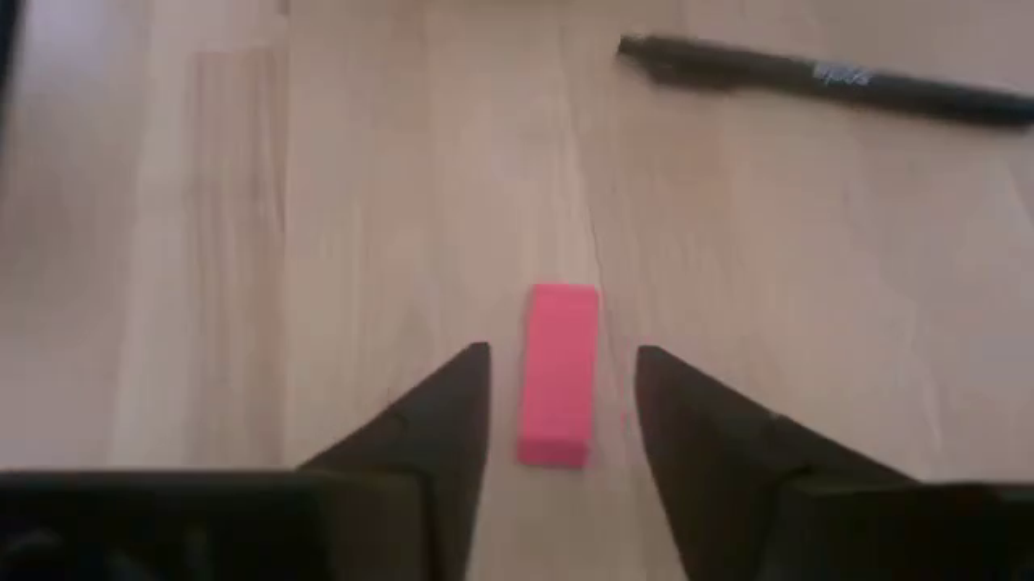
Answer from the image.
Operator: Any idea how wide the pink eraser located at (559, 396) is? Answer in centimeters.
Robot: 1.9 centimeters.
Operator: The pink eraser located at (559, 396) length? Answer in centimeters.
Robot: 5.1 centimeters.
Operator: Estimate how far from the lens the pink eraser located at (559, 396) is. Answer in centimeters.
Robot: 14.1 centimeters.
